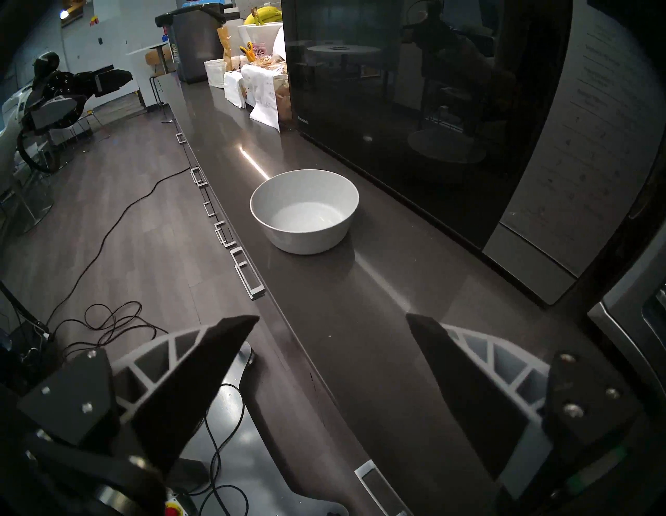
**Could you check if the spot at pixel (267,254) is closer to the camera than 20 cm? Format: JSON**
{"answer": false}

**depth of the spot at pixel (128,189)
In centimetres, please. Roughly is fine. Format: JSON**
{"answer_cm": 210}

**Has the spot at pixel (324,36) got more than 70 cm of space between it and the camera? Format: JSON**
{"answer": false}

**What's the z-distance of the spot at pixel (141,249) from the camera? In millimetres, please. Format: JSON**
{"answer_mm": 1562}

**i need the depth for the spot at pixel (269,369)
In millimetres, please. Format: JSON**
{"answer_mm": 1001}

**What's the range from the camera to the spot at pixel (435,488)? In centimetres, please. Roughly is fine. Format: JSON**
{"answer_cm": 14}

